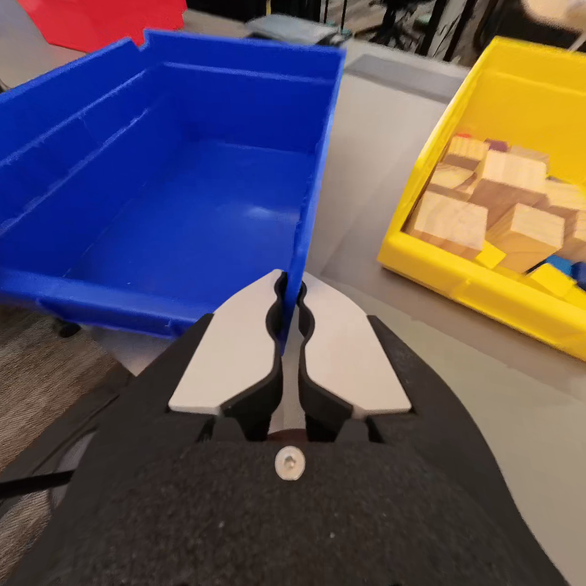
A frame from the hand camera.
deeper object, the grey table at 364,177 vs the yellow box at 450,279:
The grey table
estimated 3D distance, the yellow box at 450,279 to the blue box at 177,203:
264 mm
the point at 280,17 depth from viewpoint:
537 mm
depth to the blue box at 177,203:
259 mm
farther from lens, the point at 280,370 or the cubes at 494,203:
The cubes at 494,203
the point at 522,409 distance from lens:
176 mm
the point at 188,246 depth estimate:
229 mm
distance from camera to the point at 79,411:
768 mm
